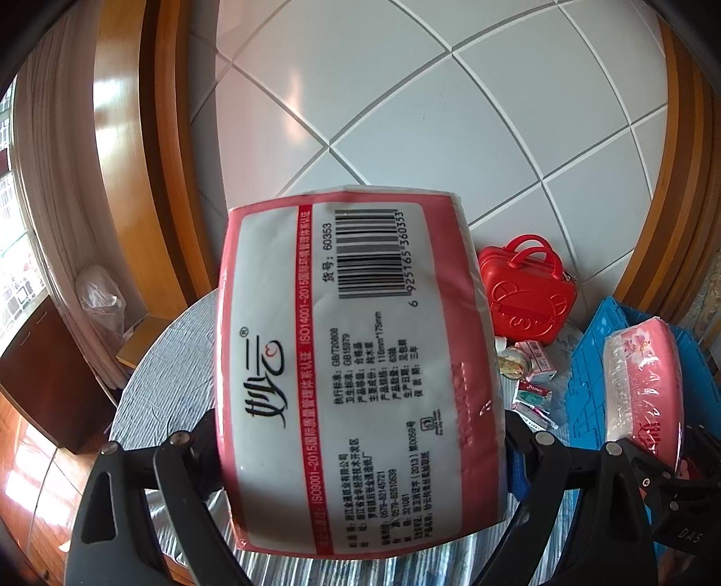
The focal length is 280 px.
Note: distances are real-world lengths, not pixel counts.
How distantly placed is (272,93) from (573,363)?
1.039 meters

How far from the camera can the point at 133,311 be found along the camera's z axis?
1.087m

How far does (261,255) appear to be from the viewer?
0.080m

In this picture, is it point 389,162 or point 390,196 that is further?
point 389,162

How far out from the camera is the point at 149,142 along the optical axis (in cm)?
53.7

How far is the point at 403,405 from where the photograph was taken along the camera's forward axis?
69 mm

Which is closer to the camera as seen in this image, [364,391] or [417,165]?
[364,391]

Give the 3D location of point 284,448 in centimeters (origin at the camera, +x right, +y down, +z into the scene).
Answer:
(-2.0, 3.8, 6.4)

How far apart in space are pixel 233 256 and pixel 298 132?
728mm

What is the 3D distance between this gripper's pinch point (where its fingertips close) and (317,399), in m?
0.064

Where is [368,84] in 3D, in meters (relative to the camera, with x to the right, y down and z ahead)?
(0.022, -0.551, 0.530)

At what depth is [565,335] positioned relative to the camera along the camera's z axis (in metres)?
0.747

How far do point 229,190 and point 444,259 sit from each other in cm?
89.2

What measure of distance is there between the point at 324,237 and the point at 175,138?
2.754ft

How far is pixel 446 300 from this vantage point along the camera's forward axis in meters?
0.078

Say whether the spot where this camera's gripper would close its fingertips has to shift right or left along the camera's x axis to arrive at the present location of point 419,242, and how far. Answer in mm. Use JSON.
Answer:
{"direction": "right", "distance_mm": 19}

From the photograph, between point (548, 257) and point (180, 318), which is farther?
point (180, 318)

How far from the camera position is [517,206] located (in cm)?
66.1

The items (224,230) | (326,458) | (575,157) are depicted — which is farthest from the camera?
(224,230)

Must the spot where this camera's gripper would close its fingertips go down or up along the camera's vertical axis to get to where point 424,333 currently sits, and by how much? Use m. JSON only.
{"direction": "up", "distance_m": 0.027}

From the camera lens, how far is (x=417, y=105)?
54.8cm

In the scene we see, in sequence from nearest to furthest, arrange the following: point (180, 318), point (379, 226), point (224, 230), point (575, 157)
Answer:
point (379, 226) < point (575, 157) < point (180, 318) < point (224, 230)

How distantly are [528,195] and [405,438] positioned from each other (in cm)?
80.8

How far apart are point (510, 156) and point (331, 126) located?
1.583ft

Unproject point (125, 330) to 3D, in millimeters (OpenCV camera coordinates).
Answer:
(-1297, 141, 1117)

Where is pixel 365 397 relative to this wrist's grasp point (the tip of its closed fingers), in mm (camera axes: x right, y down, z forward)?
(2, -11, -61)

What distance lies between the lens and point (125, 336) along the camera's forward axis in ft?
3.583
